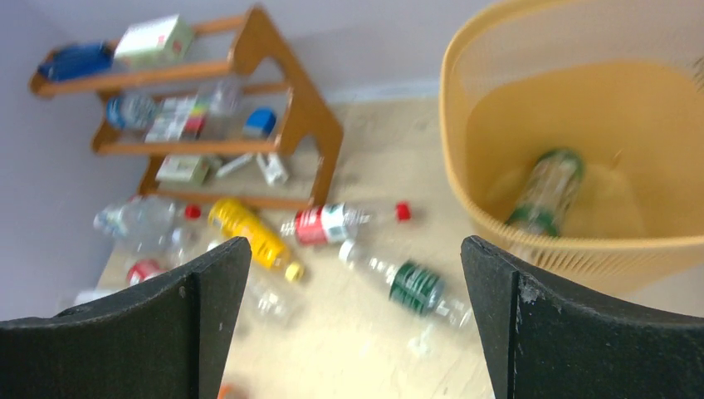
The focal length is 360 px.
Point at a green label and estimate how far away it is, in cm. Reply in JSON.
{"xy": [416, 287], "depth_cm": 49.2}
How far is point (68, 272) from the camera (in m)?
0.78
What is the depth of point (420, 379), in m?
0.50
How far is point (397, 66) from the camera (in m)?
0.68
